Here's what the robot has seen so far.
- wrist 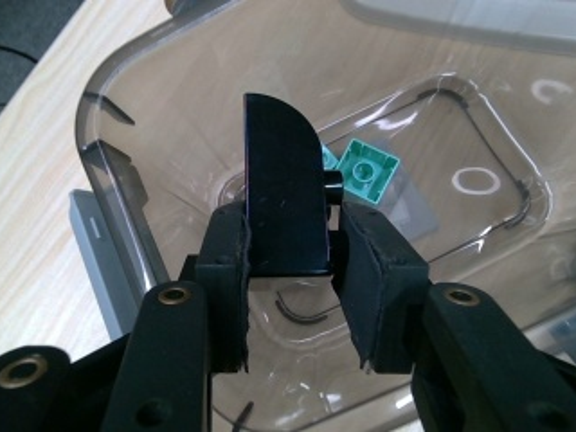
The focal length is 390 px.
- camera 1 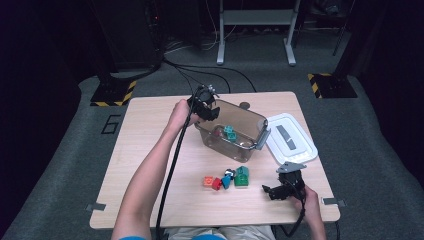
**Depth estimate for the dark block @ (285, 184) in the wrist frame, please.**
Approx. 10.0 cm.

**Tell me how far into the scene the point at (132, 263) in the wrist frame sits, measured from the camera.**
Approx. 13.8 cm.

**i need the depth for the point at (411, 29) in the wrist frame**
Approx. 28.5 cm.

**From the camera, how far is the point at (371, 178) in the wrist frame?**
Approx. 24.2 cm.

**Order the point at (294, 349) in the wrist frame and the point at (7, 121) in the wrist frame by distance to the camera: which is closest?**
The point at (294, 349) in the wrist frame.

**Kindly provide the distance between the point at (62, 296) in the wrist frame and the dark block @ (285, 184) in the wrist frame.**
Approx. 23.8 cm.

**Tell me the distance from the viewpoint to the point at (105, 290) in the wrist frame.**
Approx. 15.1 cm.

